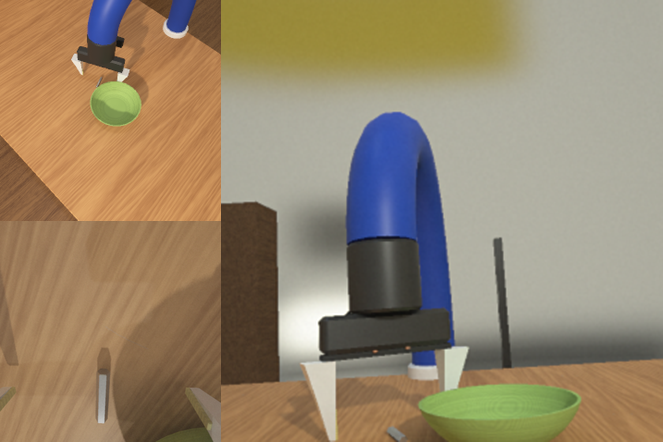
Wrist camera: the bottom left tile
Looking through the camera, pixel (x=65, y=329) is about 4 in away.
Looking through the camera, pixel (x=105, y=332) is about 4 in away.
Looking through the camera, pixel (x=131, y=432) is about 5 in away.
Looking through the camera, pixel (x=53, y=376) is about 4 in away.
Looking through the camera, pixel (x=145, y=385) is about 5 in away.
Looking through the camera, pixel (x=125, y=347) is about 4 in away.
